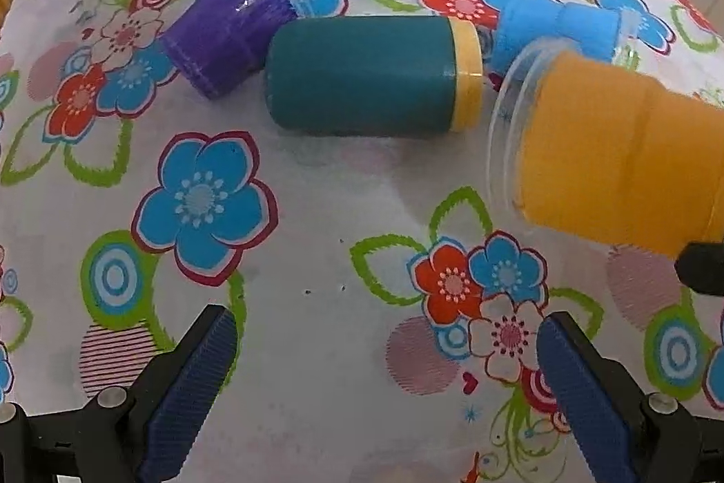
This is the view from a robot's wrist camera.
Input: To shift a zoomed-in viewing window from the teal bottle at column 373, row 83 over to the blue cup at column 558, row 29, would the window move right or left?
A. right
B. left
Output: A. right
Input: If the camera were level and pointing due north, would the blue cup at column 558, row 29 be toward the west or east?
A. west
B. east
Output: B. east
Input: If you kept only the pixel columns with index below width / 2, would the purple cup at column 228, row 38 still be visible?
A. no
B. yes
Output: B. yes
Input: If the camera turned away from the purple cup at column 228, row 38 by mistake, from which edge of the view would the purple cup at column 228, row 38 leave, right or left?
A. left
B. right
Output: A. left
